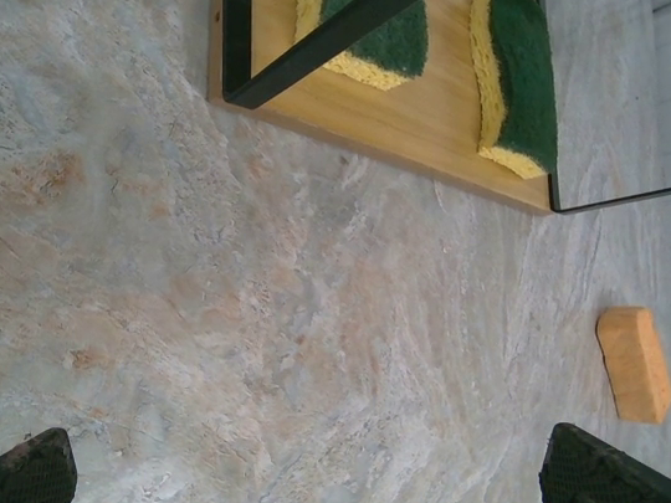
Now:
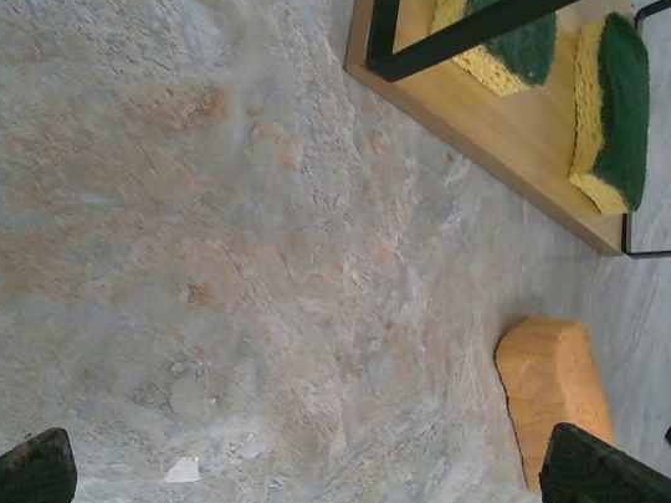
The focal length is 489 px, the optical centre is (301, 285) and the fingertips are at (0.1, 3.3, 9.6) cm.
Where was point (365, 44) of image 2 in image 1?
[220, 75]
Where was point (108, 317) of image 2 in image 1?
out of view
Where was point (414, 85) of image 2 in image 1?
[283, 102]
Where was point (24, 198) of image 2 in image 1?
out of view
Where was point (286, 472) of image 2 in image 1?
[210, 502]
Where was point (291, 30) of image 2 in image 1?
[141, 76]
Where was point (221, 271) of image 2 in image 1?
[105, 330]
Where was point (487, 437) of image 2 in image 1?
[428, 420]
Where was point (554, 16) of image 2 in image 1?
[422, 3]
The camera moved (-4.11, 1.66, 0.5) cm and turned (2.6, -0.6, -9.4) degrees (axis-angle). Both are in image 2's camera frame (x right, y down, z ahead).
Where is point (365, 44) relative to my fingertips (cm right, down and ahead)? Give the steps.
Match in image 1: (220, 75)
Lens distortion: small
With the camera's turn undone = (220, 75) rotated by (-2.6, 0.6, 9.4) degrees = (260, 91)
Parallax in x = 260 − 365 = -105 px
Pixels from centre = 260 − 301 = -41 px
Depth = (focal length × move right − pixels from centre × move ahead) / parallax = (489 × (-4.11) − (-41) × 0.5) / (-105) = (-2009.79 − (-20.5)) / (-105) = -1989.29 / (-105) = 18.9 cm
Right of the camera = (x − centre x) × depth / focal length = (365 − 301) × 18.9 / 489 = 2.5 cm
Down from the camera = (y − centre y) × depth / focal length = (44 − 285) × 18.9 / 489 = -9.3 cm
From the fingertips = (right, down, depth) − fingertips = (2.5, -9.3, 18.9) − (0.1, 3.3, 9.6) = (2.4, -12.6, 9.3) cm
Would the fingertips close on that exact spot? no
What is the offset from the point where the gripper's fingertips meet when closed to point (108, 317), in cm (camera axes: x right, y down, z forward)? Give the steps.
Match in image 1: out of view, so can't triangulate
Estimated depth ≈ 13.8 cm
Right of the camera = (x − centre x) × depth / focal length = (108 − 301) × 13.8 / 489 = -5.4 cm
Down from the camera = (y − centre y) × depth / focal length = (317 − 285) × 13.8 / 489 = 0.9 cm
From the fingertips = (right, down, depth) − fingertips = (-5.4, 0.9, 13.8) − (0.1, 3.3, 9.6) = (-5.5, -2.4, 4.2) cm
Would the fingertips close on that exact spot? no
